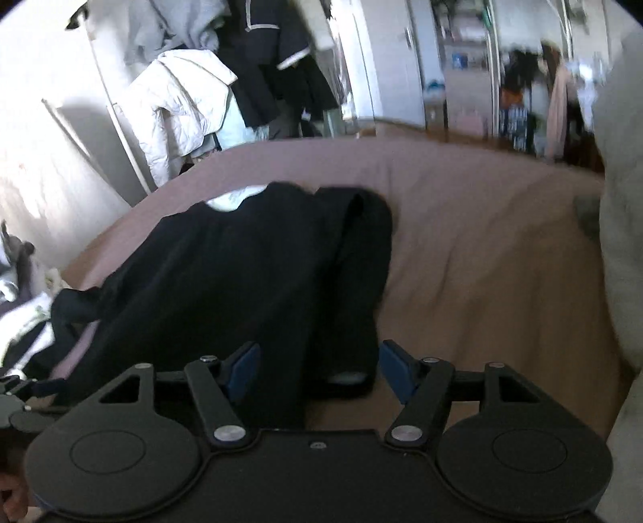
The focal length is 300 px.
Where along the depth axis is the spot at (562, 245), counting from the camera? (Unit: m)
Approximately 0.31 m
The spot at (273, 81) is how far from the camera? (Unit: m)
Approximately 1.38 m
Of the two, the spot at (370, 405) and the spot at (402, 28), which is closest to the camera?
The spot at (370, 405)
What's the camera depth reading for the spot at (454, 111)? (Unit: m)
Approximately 2.28 m
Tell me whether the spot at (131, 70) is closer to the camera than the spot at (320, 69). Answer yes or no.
Yes
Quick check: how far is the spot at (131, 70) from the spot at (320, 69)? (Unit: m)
Approximately 1.35 m
